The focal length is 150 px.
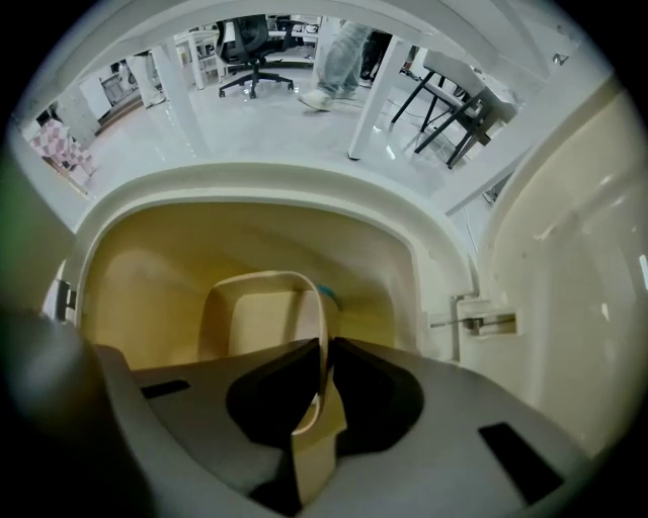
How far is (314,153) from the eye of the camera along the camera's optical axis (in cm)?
64.9

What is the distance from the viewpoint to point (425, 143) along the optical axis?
0.756 metres

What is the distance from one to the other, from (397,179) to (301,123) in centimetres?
65.2

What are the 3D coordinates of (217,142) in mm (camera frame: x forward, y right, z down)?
(593, -595, -645)

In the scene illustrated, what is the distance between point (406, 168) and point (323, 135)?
1.668 ft

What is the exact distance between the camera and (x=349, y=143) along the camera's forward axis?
28.23 inches

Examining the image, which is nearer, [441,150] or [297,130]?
[297,130]

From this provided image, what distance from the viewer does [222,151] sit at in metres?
0.577

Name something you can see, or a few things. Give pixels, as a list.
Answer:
- lid (577, 283)
- beige container (257, 314)
- chair (249, 46)

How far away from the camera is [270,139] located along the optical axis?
25.28 inches

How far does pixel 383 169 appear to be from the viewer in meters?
0.697

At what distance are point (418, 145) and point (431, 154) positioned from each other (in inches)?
4.81

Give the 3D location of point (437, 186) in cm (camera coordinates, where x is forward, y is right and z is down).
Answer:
(76.4, 68.4, -45.9)

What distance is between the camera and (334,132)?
735 mm

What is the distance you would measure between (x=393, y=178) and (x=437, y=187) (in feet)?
1.134

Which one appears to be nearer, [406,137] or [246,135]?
[246,135]

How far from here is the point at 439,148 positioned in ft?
3.178
